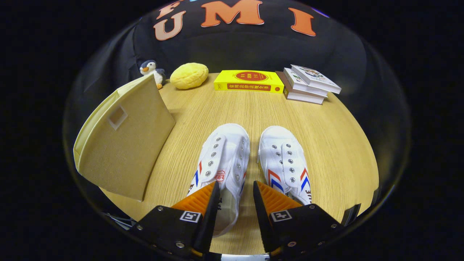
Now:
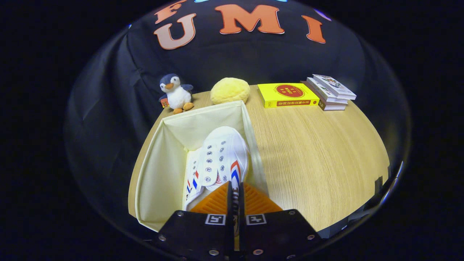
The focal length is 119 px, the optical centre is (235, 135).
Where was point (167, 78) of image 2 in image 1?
[145, 63]
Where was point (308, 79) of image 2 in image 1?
[284, 69]
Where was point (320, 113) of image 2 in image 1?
[280, 100]
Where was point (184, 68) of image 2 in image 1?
[171, 56]
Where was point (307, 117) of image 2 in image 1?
[257, 101]
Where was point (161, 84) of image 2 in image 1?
[140, 67]
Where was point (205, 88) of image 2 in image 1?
hidden
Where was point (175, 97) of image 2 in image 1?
hidden
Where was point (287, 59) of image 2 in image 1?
[265, 49]
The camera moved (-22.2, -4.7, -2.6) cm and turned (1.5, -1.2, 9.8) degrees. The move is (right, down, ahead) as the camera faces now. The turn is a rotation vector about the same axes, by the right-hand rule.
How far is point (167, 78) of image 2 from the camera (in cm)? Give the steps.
In image 1: (145, 63)
Lens distortion: too large to triangulate
Depth by eye ≈ 40.4 cm
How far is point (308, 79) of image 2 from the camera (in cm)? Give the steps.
In image 1: (284, 69)
Lens distortion: too large to triangulate
Depth by eye ≈ 52.1 cm
